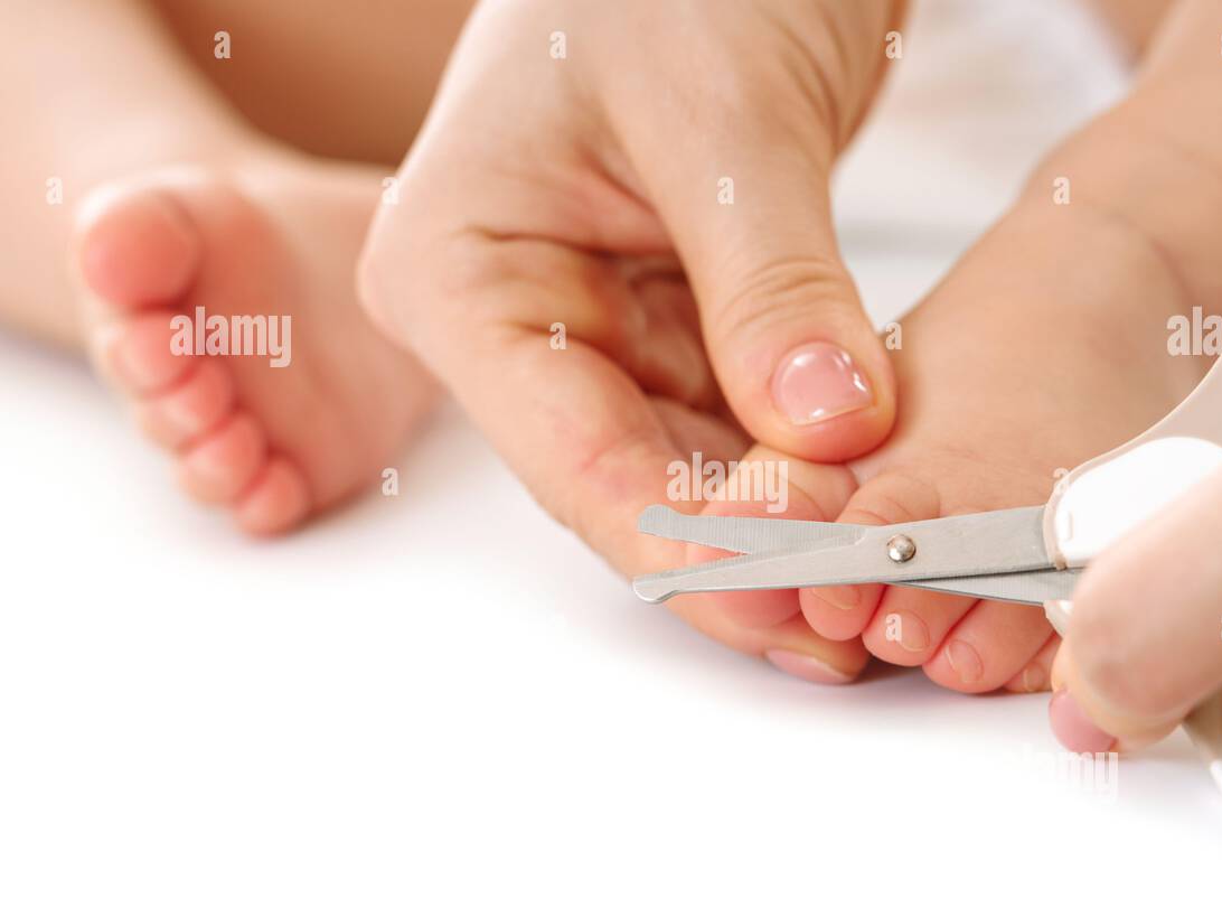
(1) What's the as-the-crow-flies distance from the scissors blade near (873,558) to the white scissors handle near (1177,469)? Give it in cm. Number only.
Solution: 3.6
(2) i need the depth for the white scissors handle near (1177,469)
Give it in cm. Number only.
Solution: 25.0
(3) Estimate how far pixel (411,279) lies from pixel (993,288) in the physical scene. Give it in cm. Number only.
Solution: 8.3
(4) Compute the depth of pixel (411,279) in camera coordinates. Give it in cm. Number only.
Solution: 32.7
(5) Estimate the camera's range to the scissors blade near (873,558). Give it in cm. Number only.
Solution: 25.9
(6) What's the spatial distance between pixel (739,268) and pixel (1114,160)? Give it in cm. Number only.
Solution: 7.0
